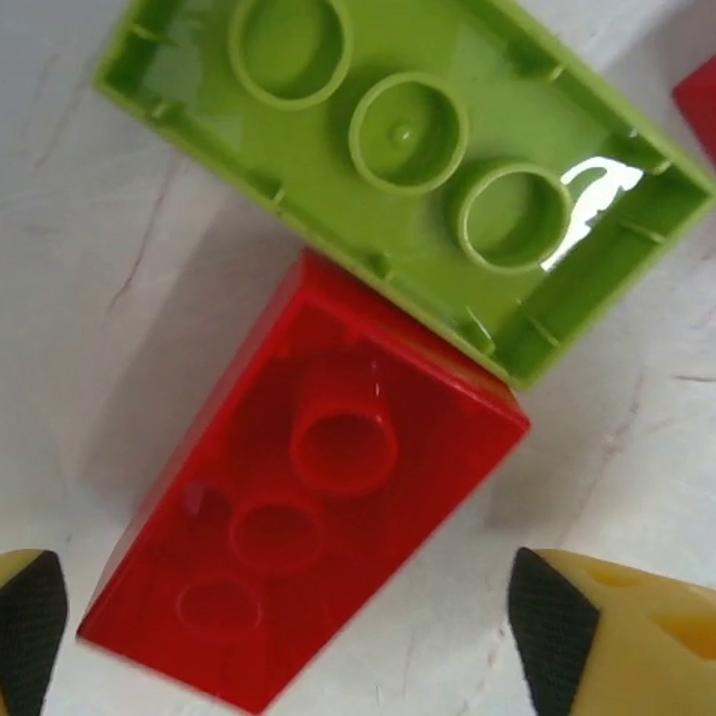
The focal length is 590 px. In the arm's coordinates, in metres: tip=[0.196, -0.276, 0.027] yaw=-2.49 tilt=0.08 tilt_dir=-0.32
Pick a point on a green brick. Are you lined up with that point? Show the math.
Green brick: at (410, 164)
Where the gripper would land: (287, 581)
Gap right in the picture: about 0.015 m
Gap up in the picture: about 0.063 m
Picture right, in the arm's axes = (cos(yaw), sin(yaw)) = (cos(-2.49), sin(-2.49)) = (-0.795, -0.606)
Picture up, in the arm's axes = (-sin(yaw), cos(yaw)) = (0.606, -0.795)
Move = gap right * picture right + gap up * picture up = 0.015 * (-0.795, -0.606) + 0.063 * (0.606, -0.795) = (0.026, -0.059) m
Goal = tip + move = (0.196, -0.276) + (0.026, -0.059) = (0.222, -0.335) m
Distance to move = sqrt(0.026^2 + (-0.059)^2) = 0.064 m
Lined up (within 0.02 m)? 0.064 >= 0.02, so no
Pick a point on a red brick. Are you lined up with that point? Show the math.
Red brick: at (306, 478)
Where the gripper would land: (287, 581)
Gap right in the picture: about 0.003 m
Gap up in the picture: about 0.025 m
Picture right, in the arm's axes = (cos(yaw), sin(yaw)) = (cos(-2.49), sin(-2.49)) = (-0.795, -0.606)
Picture up, in the arm's axes = (-sin(yaw), cos(yaw)) = (0.606, -0.795)
Move = gap right * picture right + gap up * picture up = 0.003 * (-0.795, -0.606) + 0.025 * (0.606, -0.795) = (0.013, -0.022) m
Goal = tip + move = (0.196, -0.276) + (0.013, -0.022) = (0.209, -0.298) m
Distance to move = sqrt(0.013^2 + (-0.022)^2) = 0.026 m
Lined up (within 0.02 m)? 0.026 >= 0.02, so no
